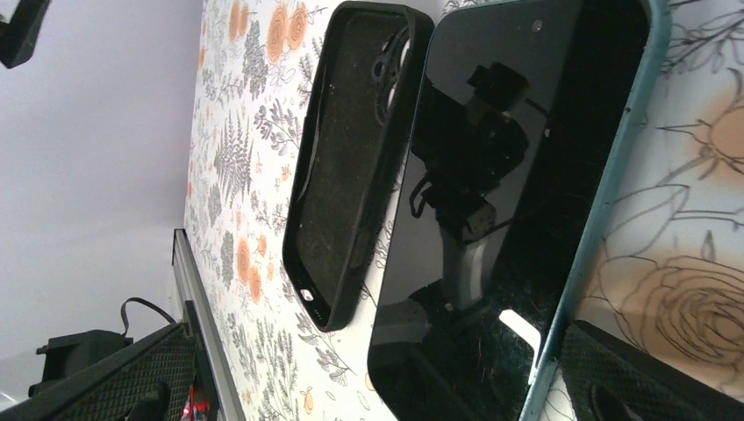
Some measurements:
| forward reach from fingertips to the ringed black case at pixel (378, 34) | 4in |
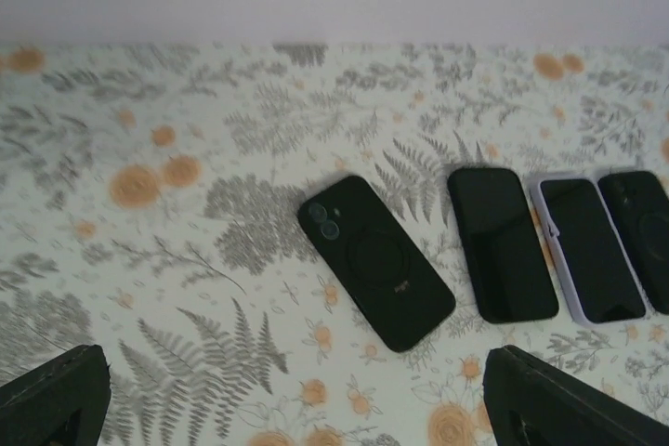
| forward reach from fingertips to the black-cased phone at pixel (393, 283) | 8in |
